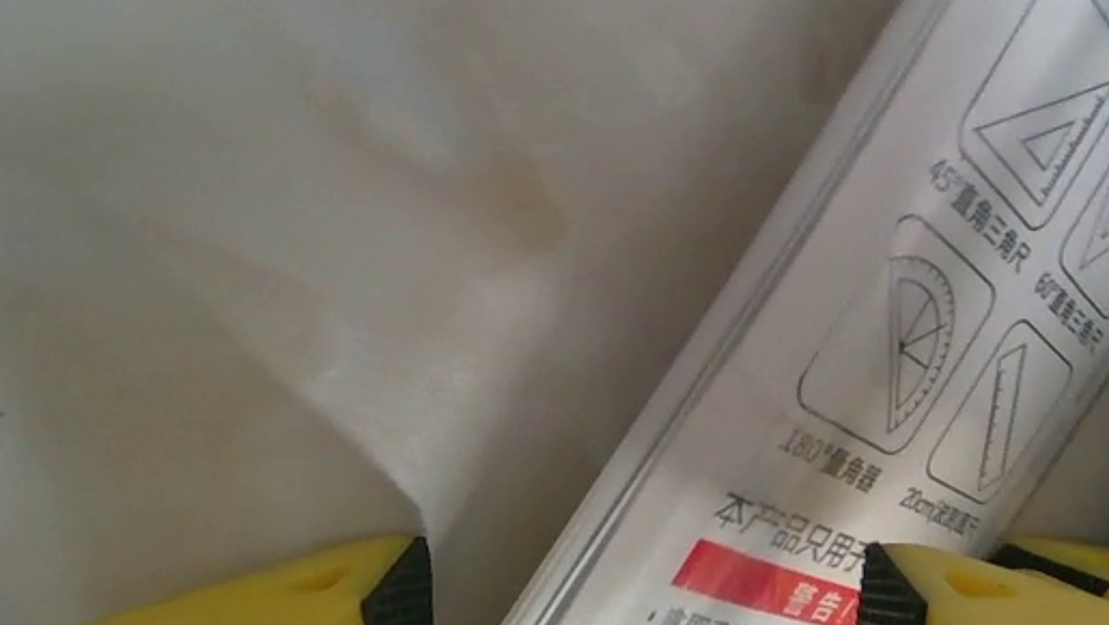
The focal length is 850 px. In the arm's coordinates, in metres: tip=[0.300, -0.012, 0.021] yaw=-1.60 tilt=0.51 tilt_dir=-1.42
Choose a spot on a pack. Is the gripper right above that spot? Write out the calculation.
Pack: pixel (937, 285)
Spot straight below the gripper: (645, 576)
Offset right in the image ≈ 0.038 m
Offset up in the image ≈ 0.029 m
Image right, in the arm's axes = (cos(yaw), sin(yaw)) = (cos(-1.60), sin(-1.60)) = (-0.029, -1.000)
Image up, in the arm's axes = (-sin(yaw), cos(yaw)) = (1.000, -0.029)
Move = offset right · image right + offset up · image up = 0.038 · (-0.029, -1.000) + 0.029 · (1.000, -0.029) = (0.028, -0.039) m
New position = tip + move = (0.300, -0.012) + (0.028, -0.039) = (0.328, -0.051) m
Distance to move = √(0.028² + (-0.039)²) = 0.048 m
Lined up (within 0.02 m)? 0.048 ≥ 0.02, so no
